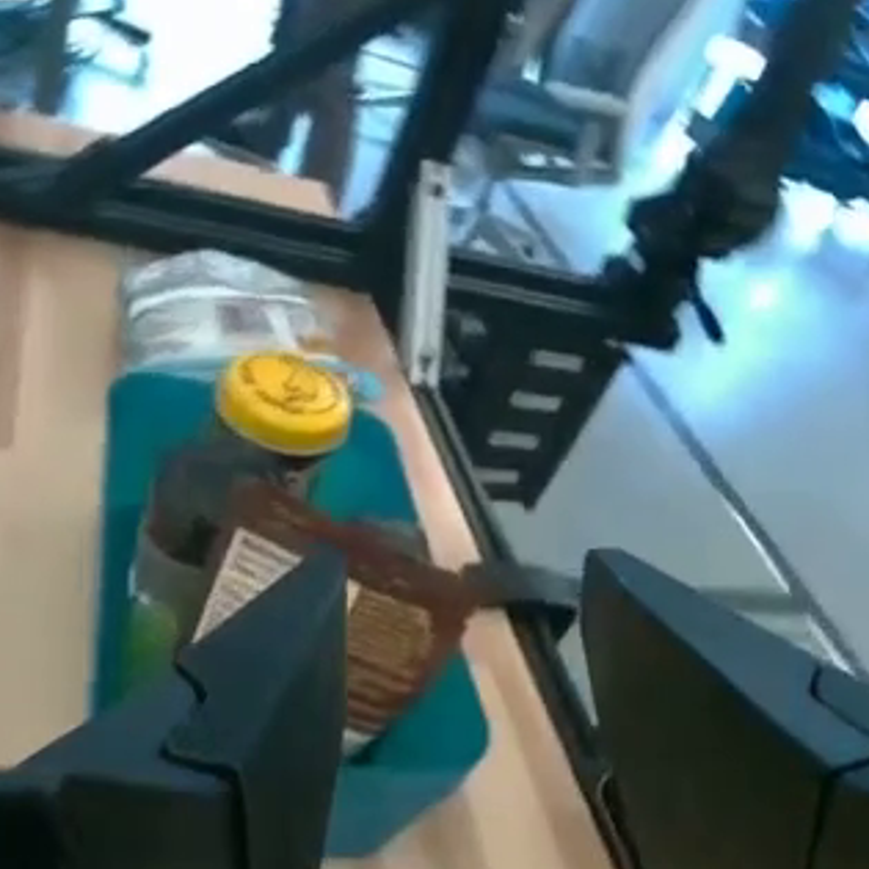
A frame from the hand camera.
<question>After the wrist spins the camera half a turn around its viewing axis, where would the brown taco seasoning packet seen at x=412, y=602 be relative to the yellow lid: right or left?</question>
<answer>Left</answer>
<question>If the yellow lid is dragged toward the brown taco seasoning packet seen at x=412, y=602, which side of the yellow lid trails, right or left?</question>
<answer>Left</answer>
